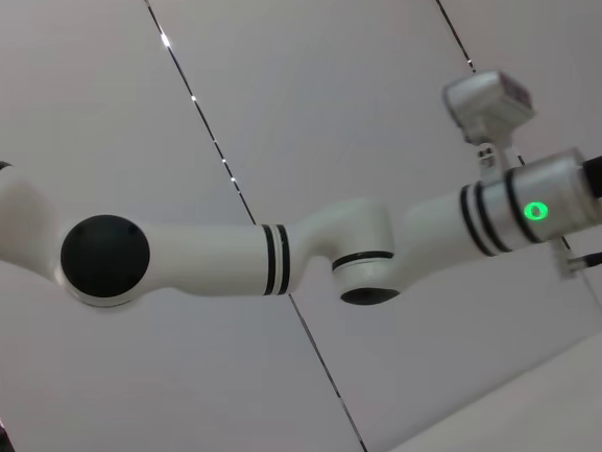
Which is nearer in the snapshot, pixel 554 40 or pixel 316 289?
pixel 554 40

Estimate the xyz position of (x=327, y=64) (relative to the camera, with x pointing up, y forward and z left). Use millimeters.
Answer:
(241, 942, -39)

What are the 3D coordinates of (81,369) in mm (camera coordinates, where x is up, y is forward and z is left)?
(-198, 886, 304)

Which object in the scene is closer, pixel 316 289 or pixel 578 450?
pixel 578 450

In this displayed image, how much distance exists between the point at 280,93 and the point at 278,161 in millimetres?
101

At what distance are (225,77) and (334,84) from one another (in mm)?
161

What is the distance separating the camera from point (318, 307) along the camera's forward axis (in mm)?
920

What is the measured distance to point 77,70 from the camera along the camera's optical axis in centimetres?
90.7

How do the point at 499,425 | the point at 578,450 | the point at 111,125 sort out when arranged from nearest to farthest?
the point at 578,450 → the point at 499,425 → the point at 111,125

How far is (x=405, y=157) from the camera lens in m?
0.941

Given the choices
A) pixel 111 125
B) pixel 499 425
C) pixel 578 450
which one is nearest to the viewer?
pixel 578 450

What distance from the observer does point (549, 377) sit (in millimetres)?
862

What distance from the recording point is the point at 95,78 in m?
0.908

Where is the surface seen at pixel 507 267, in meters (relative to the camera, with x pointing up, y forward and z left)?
(-0.062, 0.943, -0.307)

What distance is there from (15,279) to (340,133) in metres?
0.506

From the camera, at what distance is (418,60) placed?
0.952 metres

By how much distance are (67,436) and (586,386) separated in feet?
2.223

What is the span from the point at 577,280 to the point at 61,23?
84.2 cm

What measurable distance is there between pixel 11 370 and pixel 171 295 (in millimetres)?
234

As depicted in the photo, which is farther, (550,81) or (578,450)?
(550,81)

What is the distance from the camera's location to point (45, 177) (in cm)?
88.8

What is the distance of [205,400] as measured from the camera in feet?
2.934

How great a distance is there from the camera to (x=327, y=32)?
0.946 metres
